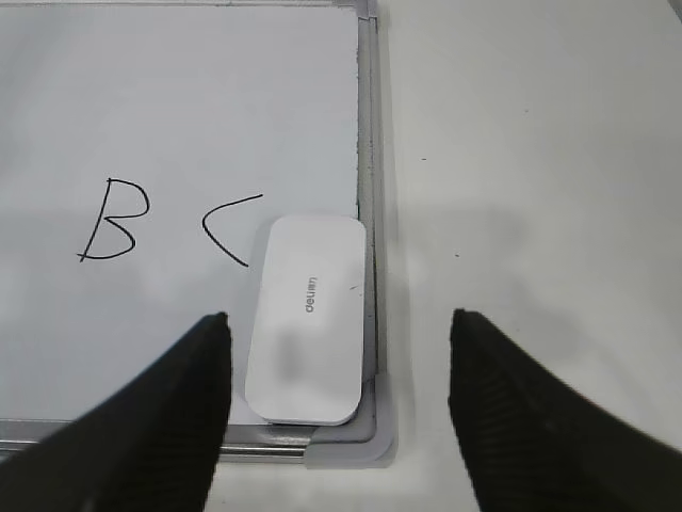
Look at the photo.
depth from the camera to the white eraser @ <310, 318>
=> 29.4cm
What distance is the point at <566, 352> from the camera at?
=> 32.5cm
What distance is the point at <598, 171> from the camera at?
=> 41.0cm
